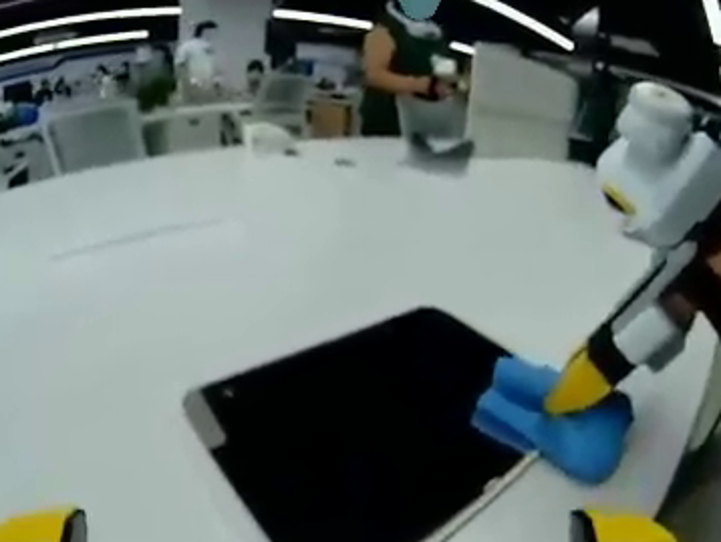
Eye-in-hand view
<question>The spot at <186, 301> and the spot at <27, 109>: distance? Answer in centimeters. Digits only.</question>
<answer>543.1</answer>
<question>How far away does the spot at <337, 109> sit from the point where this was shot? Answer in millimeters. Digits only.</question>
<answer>4329</answer>
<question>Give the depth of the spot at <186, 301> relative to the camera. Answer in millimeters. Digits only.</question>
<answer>358</answer>
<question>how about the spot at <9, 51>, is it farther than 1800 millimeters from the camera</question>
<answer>yes</answer>
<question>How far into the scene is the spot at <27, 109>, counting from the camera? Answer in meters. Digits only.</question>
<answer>3.710</answer>
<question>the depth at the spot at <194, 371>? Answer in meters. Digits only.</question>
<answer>0.272</answer>
